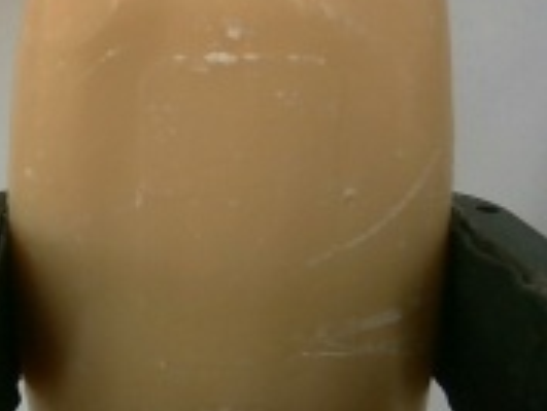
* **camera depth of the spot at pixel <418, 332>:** 9.0 centimetres
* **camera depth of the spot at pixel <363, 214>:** 8.0 centimetres
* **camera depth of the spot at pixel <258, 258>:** 7.6 centimetres
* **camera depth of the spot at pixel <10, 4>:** 16.3 centimetres
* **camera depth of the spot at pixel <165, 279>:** 7.6 centimetres
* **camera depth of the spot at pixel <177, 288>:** 7.6 centimetres
